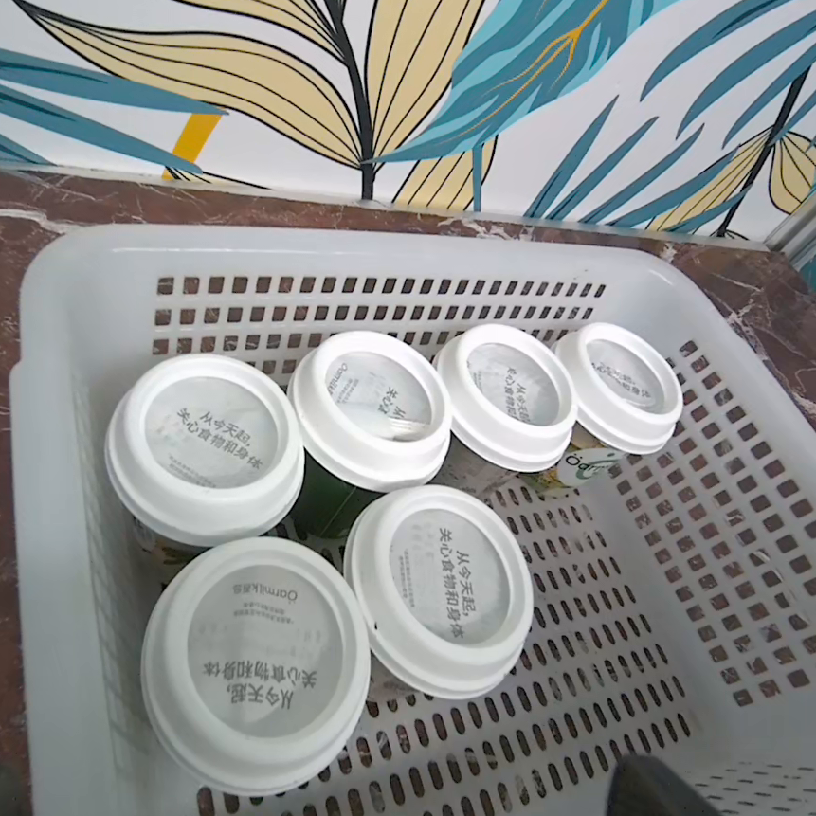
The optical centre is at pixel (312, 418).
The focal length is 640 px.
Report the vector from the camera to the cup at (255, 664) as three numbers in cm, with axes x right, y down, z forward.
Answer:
-1.8, 7.0, 19.7
